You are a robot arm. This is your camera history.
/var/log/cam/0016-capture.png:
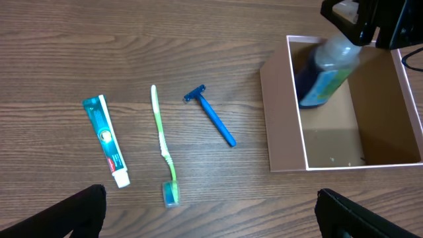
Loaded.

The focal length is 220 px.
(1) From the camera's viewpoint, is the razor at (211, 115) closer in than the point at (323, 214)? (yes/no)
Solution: No.
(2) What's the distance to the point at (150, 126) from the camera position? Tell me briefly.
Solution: About 0.339 m from the camera.
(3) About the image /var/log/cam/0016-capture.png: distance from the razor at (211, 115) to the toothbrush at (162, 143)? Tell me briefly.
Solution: Somewhere around 0.088 m.
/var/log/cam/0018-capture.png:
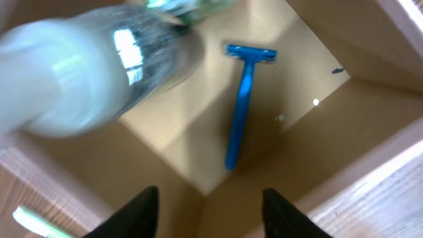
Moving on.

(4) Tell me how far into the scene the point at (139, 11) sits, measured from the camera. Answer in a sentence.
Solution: The point at (139, 11) sits about 0.093 m away.
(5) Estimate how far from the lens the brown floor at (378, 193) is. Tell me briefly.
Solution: Around 0.209 m.
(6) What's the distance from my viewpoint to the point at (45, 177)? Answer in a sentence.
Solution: It's 0.124 m away.
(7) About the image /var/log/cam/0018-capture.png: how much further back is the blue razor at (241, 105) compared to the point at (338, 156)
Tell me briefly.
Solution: Looks like 0.066 m.
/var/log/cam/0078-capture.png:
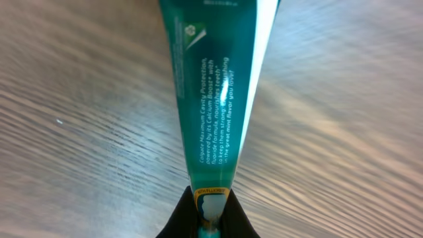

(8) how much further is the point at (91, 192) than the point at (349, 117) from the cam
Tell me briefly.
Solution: Just about 0.022 m.
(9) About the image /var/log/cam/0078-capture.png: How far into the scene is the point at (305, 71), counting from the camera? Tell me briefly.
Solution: About 0.099 m from the camera.
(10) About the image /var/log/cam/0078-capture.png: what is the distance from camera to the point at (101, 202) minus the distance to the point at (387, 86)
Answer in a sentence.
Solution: The point at (101, 202) sits 0.032 m further back.
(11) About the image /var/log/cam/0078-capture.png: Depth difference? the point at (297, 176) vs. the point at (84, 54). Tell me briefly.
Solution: Around 0.029 m deeper.
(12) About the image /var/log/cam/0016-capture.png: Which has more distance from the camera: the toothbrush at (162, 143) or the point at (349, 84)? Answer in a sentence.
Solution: That's the point at (349, 84).
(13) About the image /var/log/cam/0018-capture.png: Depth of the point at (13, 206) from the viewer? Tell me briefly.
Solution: Close to 0.275 m.
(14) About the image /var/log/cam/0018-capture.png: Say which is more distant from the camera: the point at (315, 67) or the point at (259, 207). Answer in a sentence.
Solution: The point at (315, 67) is more distant.
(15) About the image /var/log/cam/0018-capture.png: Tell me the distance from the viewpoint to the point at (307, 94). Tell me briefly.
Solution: Estimated at 0.187 m.
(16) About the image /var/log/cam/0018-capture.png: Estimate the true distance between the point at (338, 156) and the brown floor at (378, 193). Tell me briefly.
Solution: Straight line: 0.130 m.
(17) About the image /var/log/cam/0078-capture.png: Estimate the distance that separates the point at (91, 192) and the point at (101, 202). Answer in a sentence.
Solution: I get 0.009 m.
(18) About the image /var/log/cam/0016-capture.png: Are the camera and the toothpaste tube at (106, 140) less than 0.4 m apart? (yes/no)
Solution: Yes.
